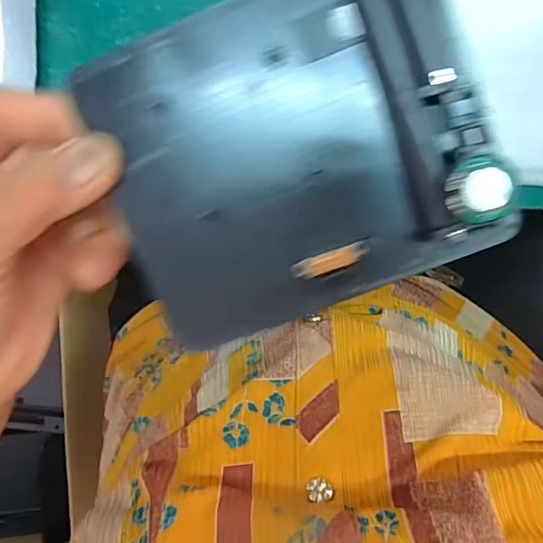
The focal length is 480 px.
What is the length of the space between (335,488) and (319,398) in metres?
0.045

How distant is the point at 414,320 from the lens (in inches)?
13.77

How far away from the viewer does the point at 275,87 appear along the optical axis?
0.557 feet

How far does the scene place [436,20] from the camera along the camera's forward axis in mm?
149

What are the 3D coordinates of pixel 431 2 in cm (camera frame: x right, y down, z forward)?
(5.1, -8.6, 14.8)

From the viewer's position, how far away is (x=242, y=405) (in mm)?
257

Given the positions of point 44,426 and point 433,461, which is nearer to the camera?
point 433,461

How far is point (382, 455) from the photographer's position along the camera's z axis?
0.240 m

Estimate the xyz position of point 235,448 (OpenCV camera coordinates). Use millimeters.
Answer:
(-18, 90, 247)

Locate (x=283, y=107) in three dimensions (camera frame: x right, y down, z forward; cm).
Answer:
(0.5, -5.9, 17.2)

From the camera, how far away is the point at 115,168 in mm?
173

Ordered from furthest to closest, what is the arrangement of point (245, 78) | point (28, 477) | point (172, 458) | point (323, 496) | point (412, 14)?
point (28, 477)
point (172, 458)
point (323, 496)
point (245, 78)
point (412, 14)

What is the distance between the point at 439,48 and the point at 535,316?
0.356 metres

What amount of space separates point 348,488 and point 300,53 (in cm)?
19.4

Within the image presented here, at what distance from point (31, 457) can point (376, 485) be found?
53.3 cm

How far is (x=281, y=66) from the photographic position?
0.550 feet

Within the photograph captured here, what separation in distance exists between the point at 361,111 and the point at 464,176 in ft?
0.143

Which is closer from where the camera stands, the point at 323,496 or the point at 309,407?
the point at 323,496

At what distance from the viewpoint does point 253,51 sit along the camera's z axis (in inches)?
6.60

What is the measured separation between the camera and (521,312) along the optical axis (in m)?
0.433

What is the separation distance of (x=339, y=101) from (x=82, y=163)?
0.093 metres

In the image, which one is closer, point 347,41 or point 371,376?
point 347,41

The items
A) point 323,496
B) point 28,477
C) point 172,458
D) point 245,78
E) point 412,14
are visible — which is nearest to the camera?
point 412,14
